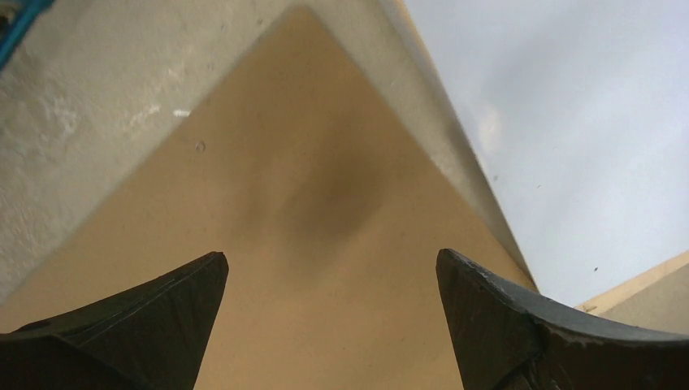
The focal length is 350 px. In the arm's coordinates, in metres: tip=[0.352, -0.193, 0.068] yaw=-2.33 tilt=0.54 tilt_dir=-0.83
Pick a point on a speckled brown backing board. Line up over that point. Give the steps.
Speckled brown backing board: pixel (290, 180)
Where the gripper would land: (331, 217)
Gap right in the picture ≈ -0.021 m
Gap up in the picture ≈ 0.021 m
Picture right, in the arm's axes = (cos(yaw), sin(yaw)) = (cos(-2.33), sin(-2.33)) = (-0.688, -0.725)
Picture up, in the arm's axes = (-sin(yaw), cos(yaw)) = (0.725, -0.688)
Move = gap right × picture right + gap up × picture up = -0.021 × (-0.688, -0.725) + 0.021 × (0.725, -0.688) = (0.030, 0.001) m
Goal = tip + move = (0.352, -0.193) + (0.030, 0.001) = (0.382, -0.192) m
Distance to move = √(0.030² + 0.001²) = 0.030 m
Already lined up (within 0.02 m)? 0.030 ≥ 0.02, so no
